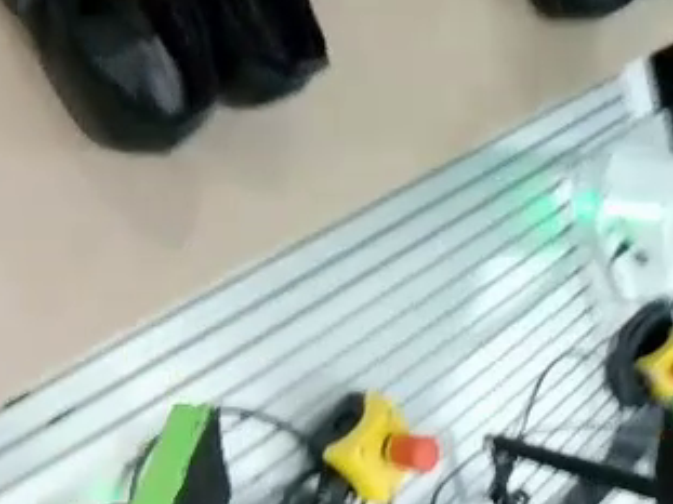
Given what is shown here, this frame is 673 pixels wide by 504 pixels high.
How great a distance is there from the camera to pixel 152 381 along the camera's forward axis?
0.635 metres

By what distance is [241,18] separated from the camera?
41.0 centimetres

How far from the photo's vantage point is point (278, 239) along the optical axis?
20.84 inches

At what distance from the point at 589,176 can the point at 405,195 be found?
0.279 meters

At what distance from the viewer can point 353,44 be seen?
1.803 feet

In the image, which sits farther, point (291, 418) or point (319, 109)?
point (291, 418)

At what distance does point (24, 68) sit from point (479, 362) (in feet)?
1.943

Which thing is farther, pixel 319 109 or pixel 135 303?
pixel 319 109

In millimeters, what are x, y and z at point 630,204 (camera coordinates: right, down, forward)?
(351, -55, 893)

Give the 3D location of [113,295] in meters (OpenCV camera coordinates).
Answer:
(-0.136, 0.027, 0.465)

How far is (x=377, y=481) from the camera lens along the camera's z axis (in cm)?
67.8

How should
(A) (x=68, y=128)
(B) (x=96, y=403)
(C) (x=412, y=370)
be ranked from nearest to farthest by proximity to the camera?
(A) (x=68, y=128), (B) (x=96, y=403), (C) (x=412, y=370)

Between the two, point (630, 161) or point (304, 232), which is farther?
point (630, 161)

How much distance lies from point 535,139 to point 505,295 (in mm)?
180

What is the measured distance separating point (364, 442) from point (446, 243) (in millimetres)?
233

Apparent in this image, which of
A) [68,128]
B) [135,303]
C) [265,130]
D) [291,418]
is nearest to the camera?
[68,128]

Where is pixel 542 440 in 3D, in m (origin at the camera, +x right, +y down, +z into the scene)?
(0.249, 0.236, 0.930)

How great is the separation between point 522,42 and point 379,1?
161 millimetres

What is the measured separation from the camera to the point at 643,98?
977 millimetres

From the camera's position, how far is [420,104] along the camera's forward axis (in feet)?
1.943

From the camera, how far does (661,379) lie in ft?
3.237

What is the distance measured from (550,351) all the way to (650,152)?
0.284 metres

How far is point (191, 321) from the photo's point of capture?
0.650m
